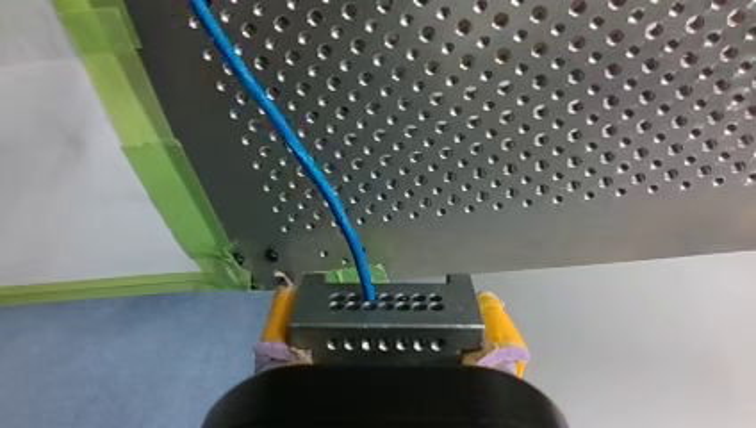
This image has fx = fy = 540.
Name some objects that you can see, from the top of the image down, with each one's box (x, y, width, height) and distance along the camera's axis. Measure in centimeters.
perforated metal plate: [130, 0, 626, 276], 34.4 cm
green tape: [0, 0, 250, 305], 32.0 cm
green tape: [326, 264, 63, 20], 43.7 cm

